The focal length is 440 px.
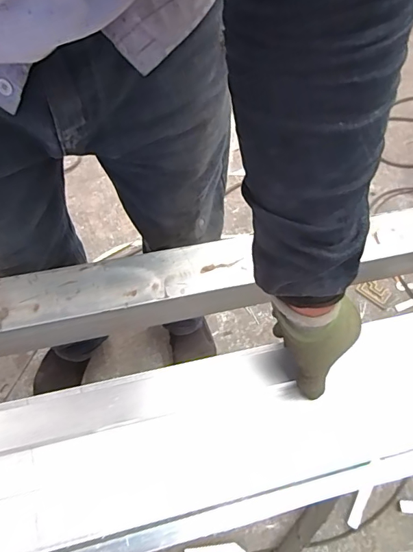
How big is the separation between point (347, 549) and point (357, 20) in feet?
3.205

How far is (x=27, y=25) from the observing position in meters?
0.235

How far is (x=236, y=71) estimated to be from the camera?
280 mm

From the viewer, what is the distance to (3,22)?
229 millimetres

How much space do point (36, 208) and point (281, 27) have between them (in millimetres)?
440

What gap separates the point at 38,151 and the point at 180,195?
0.192m

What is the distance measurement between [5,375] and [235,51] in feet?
3.118

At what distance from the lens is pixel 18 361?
1.018m

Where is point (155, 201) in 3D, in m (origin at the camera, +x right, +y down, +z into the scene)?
(-0.072, -0.105, 0.622)

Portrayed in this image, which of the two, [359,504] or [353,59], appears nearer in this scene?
[353,59]

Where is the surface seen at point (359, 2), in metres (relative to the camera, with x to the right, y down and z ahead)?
(0.074, -0.132, 0.217)

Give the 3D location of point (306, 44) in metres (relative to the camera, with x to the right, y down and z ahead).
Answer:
(0.053, -0.122, 0.236)

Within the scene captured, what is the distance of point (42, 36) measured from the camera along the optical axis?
0.243 meters

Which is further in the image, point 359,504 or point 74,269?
point 359,504

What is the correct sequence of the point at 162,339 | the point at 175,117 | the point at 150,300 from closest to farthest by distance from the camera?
the point at 175,117 → the point at 150,300 → the point at 162,339

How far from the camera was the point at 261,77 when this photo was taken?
0.262m

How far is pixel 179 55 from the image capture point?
442 mm

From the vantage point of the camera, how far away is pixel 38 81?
39.7 centimetres

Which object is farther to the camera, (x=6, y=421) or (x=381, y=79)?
(x=6, y=421)

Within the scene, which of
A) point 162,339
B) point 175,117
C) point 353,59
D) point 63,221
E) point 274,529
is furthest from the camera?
point 162,339

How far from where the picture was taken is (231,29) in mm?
263

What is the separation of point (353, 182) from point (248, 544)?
2.719ft

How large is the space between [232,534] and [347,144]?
2.791ft
